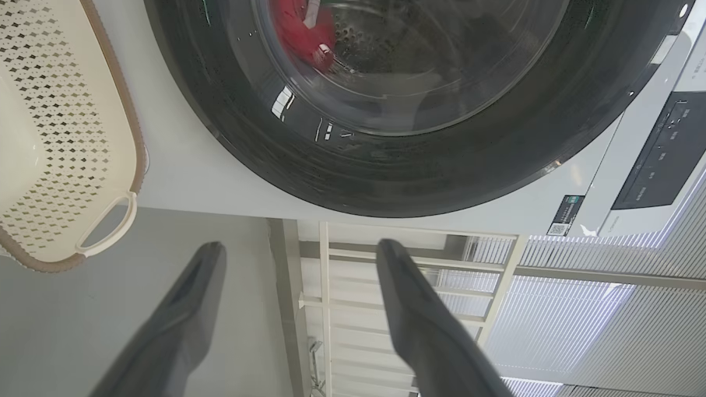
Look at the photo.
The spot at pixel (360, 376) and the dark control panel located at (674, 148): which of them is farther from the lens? the spot at pixel (360, 376)
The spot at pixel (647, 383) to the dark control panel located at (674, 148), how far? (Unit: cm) Approximately 237.1 centimeters.
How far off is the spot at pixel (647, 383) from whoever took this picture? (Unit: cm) The camera is 217.3 centimeters from the spot at pixel (647, 383).
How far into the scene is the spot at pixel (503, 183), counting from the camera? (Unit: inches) Approximately 17.2 inches.
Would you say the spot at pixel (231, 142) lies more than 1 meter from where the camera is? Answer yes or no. No.
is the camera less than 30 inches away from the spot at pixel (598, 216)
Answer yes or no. Yes.
